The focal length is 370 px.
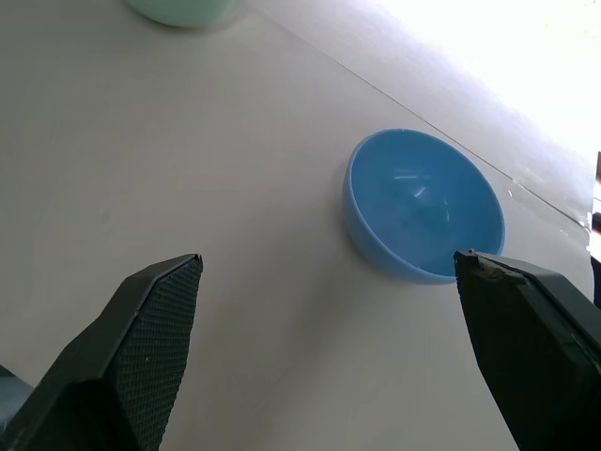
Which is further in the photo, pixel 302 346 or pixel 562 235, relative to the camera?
pixel 562 235

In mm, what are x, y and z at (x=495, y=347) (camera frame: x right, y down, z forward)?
(43, 26, 79)

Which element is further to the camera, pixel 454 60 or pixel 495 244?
pixel 454 60

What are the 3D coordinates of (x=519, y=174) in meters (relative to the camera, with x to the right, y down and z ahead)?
(0.266, -0.060, 0.435)

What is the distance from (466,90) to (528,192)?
15.9 cm

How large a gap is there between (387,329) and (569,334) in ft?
0.743

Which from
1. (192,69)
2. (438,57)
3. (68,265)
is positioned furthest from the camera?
(438,57)

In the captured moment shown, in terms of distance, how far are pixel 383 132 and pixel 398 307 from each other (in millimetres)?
139

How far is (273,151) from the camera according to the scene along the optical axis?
1.089ft

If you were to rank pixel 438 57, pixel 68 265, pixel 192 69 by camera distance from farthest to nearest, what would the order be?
pixel 438 57
pixel 192 69
pixel 68 265

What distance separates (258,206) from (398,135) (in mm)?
129

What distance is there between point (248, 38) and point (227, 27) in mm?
25

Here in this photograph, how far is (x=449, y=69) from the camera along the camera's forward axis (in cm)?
49.7

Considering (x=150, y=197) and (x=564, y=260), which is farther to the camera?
(x=564, y=260)

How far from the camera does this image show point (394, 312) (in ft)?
0.942

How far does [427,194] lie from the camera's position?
1.104 ft

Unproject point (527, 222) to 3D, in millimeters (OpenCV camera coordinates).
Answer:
(251, -3, 398)

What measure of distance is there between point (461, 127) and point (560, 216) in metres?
0.151

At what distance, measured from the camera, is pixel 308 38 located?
43.4cm

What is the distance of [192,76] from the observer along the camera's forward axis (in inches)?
13.55

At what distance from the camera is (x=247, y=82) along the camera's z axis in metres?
0.366

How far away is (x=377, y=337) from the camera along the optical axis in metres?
0.273

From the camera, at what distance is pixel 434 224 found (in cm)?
32.4
